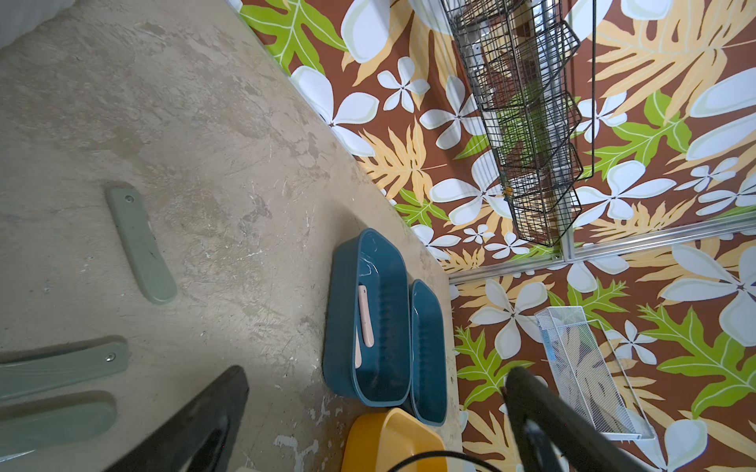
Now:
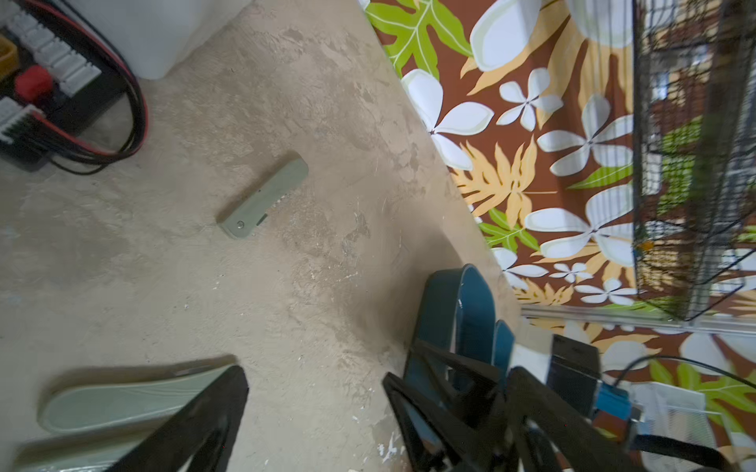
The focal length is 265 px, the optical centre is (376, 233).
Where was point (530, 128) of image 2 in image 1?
[411, 110]
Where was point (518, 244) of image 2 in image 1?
[431, 218]
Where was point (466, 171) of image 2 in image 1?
[370, 158]
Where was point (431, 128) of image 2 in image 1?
[330, 120]
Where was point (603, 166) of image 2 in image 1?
[474, 135]
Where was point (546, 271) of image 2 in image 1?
[459, 238]
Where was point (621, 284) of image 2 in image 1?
[517, 236]
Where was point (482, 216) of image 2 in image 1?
[395, 198]
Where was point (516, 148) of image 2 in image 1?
[405, 130]
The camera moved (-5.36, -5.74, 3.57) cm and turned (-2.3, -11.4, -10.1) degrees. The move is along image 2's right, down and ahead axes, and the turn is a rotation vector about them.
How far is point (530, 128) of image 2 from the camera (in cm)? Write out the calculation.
In image 1: (411, 110)
Lens distortion: small, but non-square pixels can throw off triangulation
Depth by eye ≈ 46.3 cm
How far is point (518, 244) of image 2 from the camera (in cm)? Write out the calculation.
In image 1: (431, 218)
Lens distortion: small
With the camera's turn undone = (431, 218) rotated by (2.3, 11.4, 10.1) degrees = (492, 221)
Shift in x = 492 - 518 = -26 px
Pixels from centre = 492 - 376 = 116 px
Depth = (focal length * move right - pixels from centre * move ahead) / shift = (265 * (-5.36) - 116 * 3.57) / (-26) = (-1420.4 - 414.12) / (-26) = -1834.52 / (-26) = 70.6 cm
